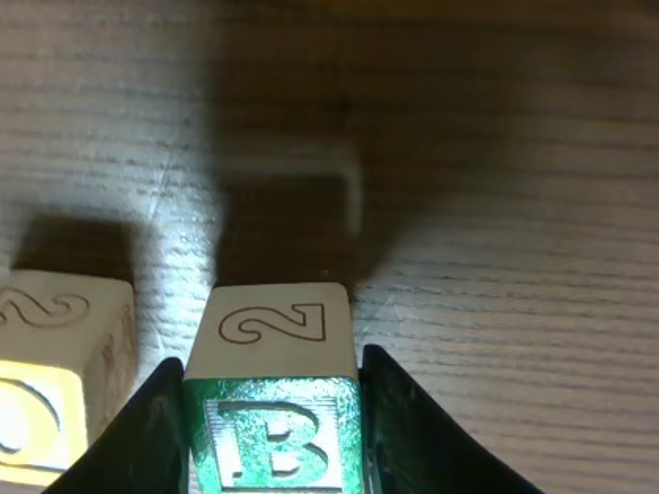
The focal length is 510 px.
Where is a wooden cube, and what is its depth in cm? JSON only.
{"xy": [270, 375], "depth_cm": 8.2}
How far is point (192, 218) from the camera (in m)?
0.107
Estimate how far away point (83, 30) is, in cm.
9.4
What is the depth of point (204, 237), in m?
0.108
